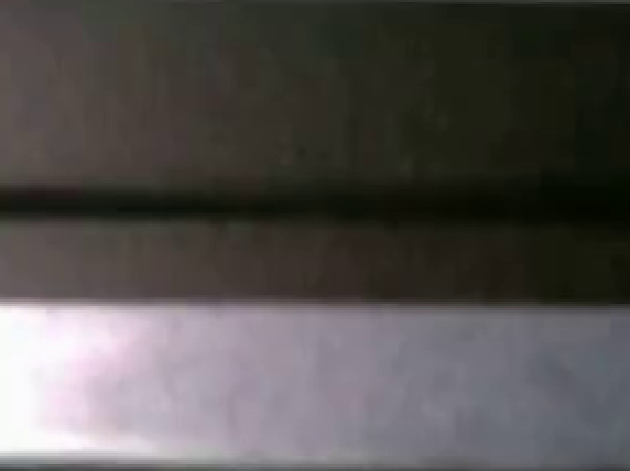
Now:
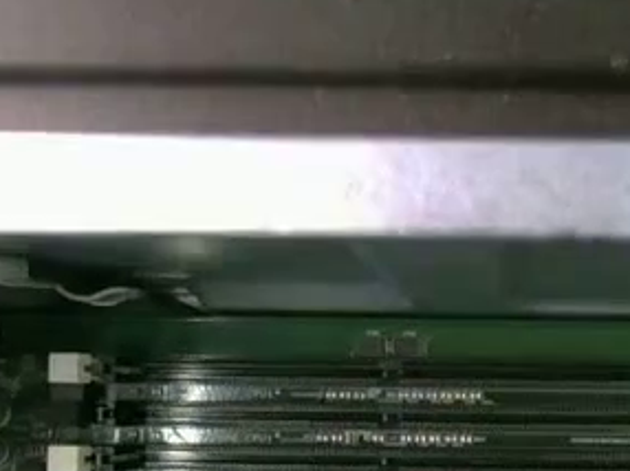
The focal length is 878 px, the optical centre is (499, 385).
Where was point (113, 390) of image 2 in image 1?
hidden
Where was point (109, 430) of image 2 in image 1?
out of view
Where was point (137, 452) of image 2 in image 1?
out of view
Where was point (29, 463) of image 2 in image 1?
out of view
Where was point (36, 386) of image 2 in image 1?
out of view
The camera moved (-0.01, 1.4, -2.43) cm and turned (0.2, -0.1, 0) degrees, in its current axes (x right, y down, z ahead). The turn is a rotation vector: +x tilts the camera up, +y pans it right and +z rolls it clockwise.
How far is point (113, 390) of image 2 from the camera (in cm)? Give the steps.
In image 1: hidden, so can't triangulate
Depth by eye ≈ 19.9 cm
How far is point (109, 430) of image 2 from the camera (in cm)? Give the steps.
In image 1: out of view, so can't triangulate
Depth by eye ≈ 19.8 cm
